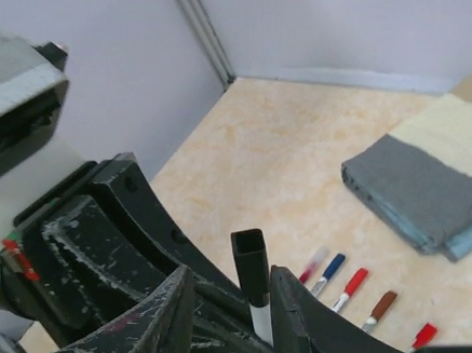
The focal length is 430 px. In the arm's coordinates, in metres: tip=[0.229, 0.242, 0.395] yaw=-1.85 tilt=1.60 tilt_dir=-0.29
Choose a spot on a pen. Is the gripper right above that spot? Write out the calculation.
Pen: pixel (338, 259)
Spot straight below the gripper: (251, 296)
Offset right in the image ≈ -0.009 m, ignoring height (the point only appears right of the landing spot because of the viewpoint)
Offset up in the image ≈ 0.251 m
Image right, in the arm's axes = (cos(yaw), sin(yaw)) = (cos(-1.85), sin(-1.85)) = (-0.276, -0.961)
Image up, in the arm's axes = (-sin(yaw), cos(yaw)) = (0.961, -0.276)
Move = offset right * image right + offset up * image up = -0.009 * (-0.276, -0.961) + 0.251 * (0.961, -0.276) = (0.244, -0.061) m
Target = tip + move = (0.229, 0.242) + (0.244, -0.061) = (0.473, 0.181) m
Distance to move = sqrt(0.244^2 + (-0.061)^2) = 0.252 m
Lined up (within 0.02 m)? 0.252 >= 0.02, so no
